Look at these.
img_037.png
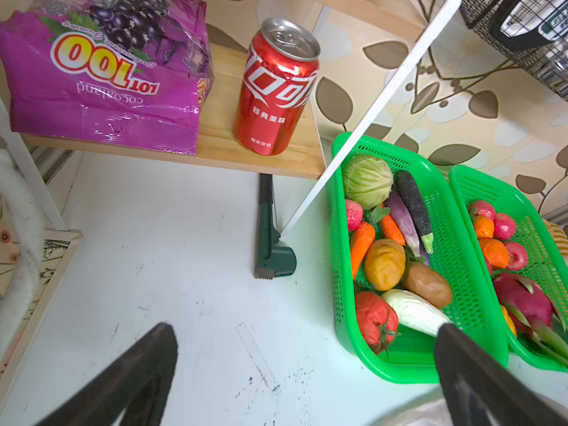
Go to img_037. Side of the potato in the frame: right.
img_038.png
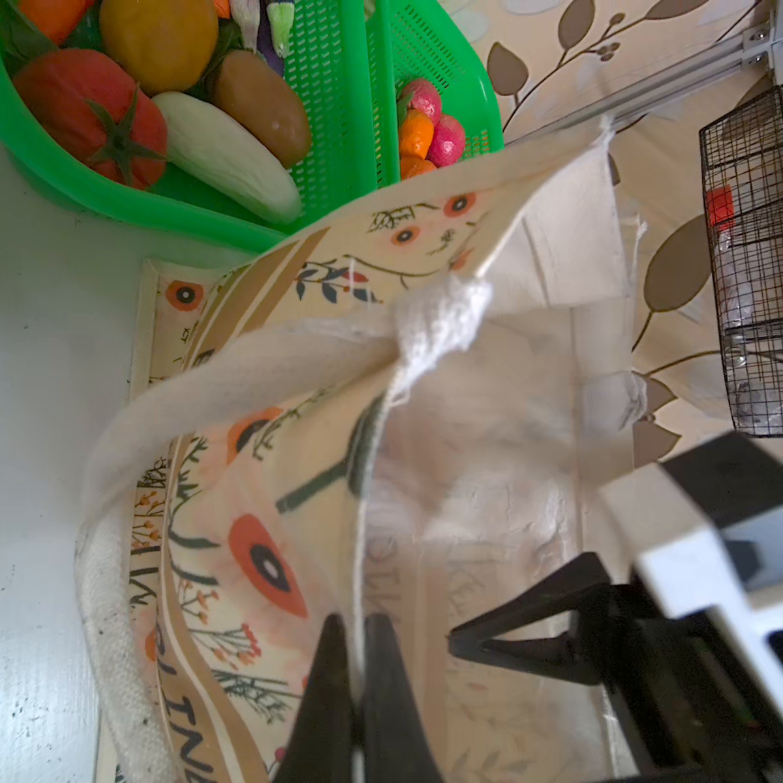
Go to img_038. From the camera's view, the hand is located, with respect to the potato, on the right.
